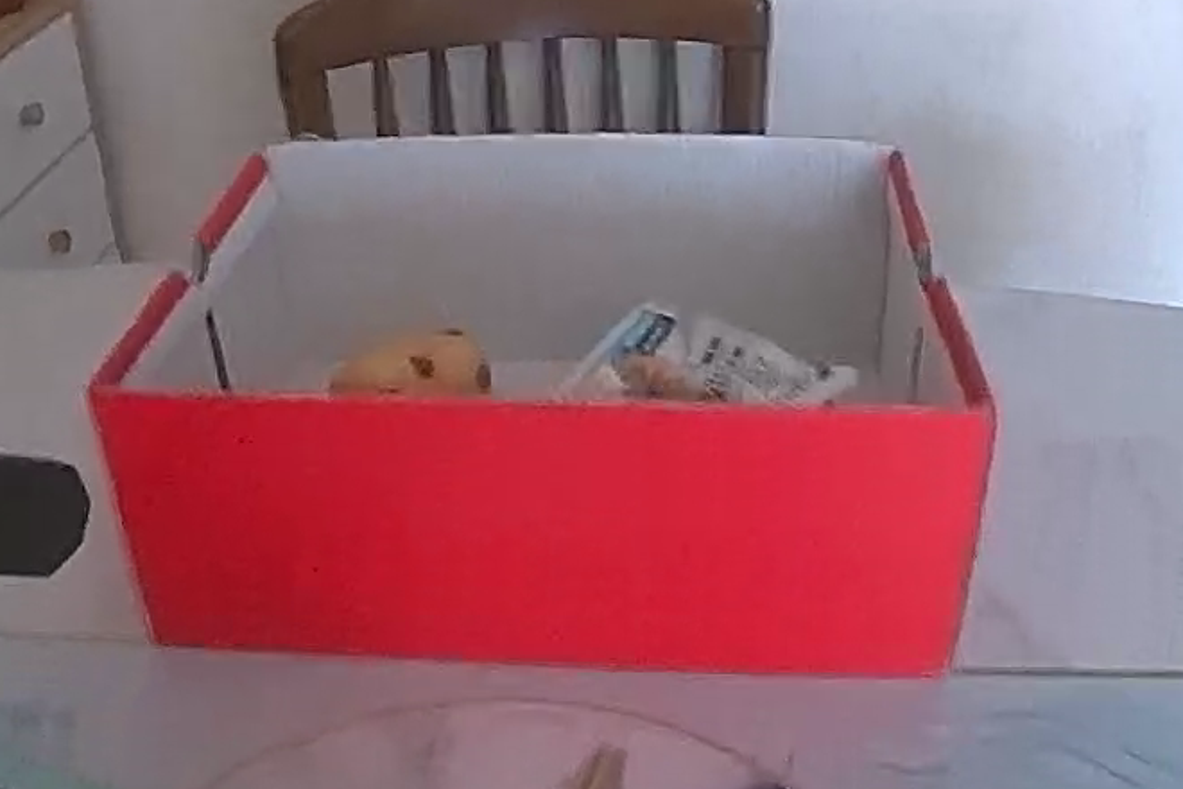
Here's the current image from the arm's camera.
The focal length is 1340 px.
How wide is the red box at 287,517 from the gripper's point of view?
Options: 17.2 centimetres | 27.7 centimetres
27.7 centimetres
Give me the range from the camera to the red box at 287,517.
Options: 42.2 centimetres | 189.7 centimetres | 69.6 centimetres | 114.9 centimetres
42.2 centimetres
